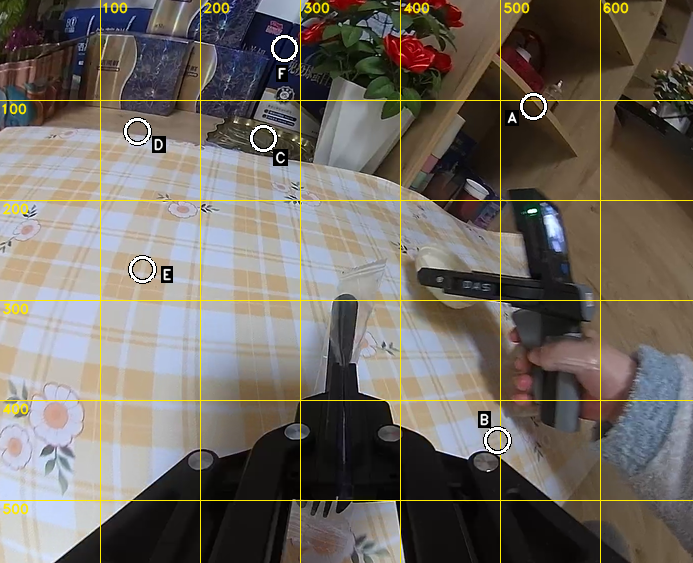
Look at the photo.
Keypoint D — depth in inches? About 15.8in.
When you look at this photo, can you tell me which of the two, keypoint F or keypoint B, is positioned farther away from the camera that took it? Keypoint F.
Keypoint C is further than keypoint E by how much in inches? About 14.5in.
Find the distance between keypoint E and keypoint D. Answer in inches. About 14.9in.
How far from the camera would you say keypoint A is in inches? About 19.9in.
